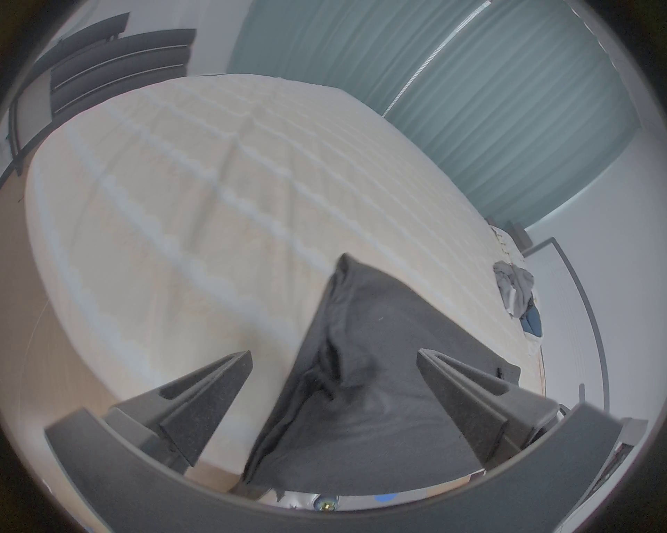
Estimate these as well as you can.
| pixel (366,271) z-depth (centimetres) | 19.4 |
| deeper of pixel (461,126) and pixel (279,239) | pixel (461,126) |
| estimated depth of pixel (361,176) (centimetres) | 30.5 |
